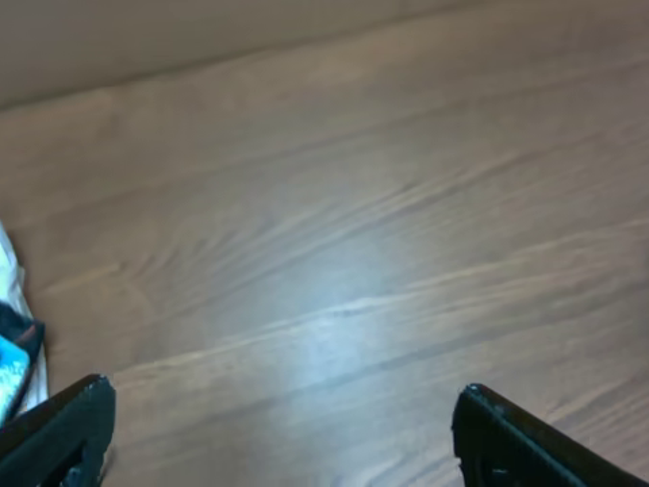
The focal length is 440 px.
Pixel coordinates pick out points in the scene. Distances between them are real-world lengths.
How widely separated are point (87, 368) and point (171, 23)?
0.415 meters

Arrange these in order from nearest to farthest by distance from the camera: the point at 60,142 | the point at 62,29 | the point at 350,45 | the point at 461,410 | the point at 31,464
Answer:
the point at 31,464 → the point at 461,410 → the point at 62,29 → the point at 60,142 → the point at 350,45

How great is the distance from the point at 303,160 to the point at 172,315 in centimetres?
24.7

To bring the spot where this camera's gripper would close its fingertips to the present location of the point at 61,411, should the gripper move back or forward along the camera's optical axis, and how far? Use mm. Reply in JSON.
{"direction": "back", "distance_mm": 24}

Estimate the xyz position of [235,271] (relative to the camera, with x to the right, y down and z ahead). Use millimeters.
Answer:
(-102, 32, 498)

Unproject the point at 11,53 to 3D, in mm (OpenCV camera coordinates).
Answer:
(-367, -223, 482)

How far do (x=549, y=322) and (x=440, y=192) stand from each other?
7.54 inches

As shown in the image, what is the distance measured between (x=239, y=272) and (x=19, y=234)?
0.879ft

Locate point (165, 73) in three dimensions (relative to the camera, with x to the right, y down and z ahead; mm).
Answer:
(-219, -234, 587)

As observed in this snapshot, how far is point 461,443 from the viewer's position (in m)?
0.094

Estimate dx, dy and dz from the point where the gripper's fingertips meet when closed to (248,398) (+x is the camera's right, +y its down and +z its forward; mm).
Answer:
(-71, 127, 356)

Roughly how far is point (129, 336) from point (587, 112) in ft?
2.123

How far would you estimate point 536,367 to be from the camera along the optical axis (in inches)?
19.29

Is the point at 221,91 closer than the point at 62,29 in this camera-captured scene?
No

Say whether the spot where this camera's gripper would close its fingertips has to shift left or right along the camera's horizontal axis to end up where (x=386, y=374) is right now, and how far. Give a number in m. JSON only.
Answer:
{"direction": "right", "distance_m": 0.073}

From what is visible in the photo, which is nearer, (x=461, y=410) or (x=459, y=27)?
(x=461, y=410)

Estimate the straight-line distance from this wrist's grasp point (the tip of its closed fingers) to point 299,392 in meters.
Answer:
0.384

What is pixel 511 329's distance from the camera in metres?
0.502

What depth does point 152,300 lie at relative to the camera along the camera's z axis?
47.7cm

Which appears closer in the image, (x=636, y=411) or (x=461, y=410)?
(x=461, y=410)

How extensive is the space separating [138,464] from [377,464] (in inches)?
9.38

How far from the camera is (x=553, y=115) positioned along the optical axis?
610 mm

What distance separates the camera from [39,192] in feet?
1.676

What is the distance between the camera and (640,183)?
583 millimetres

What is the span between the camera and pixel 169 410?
1.441ft

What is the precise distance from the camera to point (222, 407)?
44.5 cm

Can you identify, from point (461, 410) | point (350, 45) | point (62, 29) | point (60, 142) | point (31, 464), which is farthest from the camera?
point (350, 45)
